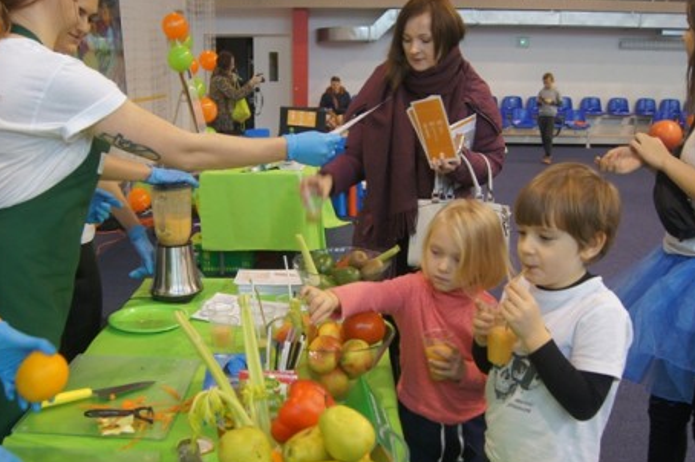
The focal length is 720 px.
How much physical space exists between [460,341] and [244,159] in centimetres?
68

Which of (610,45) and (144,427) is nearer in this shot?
(144,427)

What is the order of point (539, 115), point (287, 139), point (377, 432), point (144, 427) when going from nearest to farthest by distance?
point (377, 432) → point (144, 427) → point (287, 139) → point (539, 115)

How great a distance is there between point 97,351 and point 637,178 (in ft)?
32.8

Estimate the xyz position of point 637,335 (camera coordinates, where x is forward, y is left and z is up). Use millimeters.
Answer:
(2140, -853, -309)

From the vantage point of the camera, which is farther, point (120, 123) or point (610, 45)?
point (610, 45)

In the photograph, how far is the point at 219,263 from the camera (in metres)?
3.24

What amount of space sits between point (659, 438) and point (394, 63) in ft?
4.67

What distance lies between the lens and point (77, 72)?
1431mm

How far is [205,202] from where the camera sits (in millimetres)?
3331

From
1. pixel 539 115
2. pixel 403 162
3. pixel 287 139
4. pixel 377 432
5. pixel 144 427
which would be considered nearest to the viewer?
pixel 377 432

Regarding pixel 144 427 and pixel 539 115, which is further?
pixel 539 115

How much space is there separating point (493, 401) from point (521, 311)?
1.01 ft

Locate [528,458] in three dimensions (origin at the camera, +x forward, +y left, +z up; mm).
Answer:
(1478, -371, -466)

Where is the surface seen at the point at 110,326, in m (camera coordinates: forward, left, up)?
(1.95, 0.65, -0.26)

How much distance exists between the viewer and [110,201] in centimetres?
234

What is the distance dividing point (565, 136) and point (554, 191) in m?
13.6

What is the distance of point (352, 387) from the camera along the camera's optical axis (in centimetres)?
144

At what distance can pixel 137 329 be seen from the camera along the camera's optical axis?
191 cm

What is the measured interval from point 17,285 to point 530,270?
1.07 meters

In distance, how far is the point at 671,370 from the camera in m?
2.04

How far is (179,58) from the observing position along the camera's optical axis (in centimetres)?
572

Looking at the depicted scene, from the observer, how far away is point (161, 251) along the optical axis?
2.14m
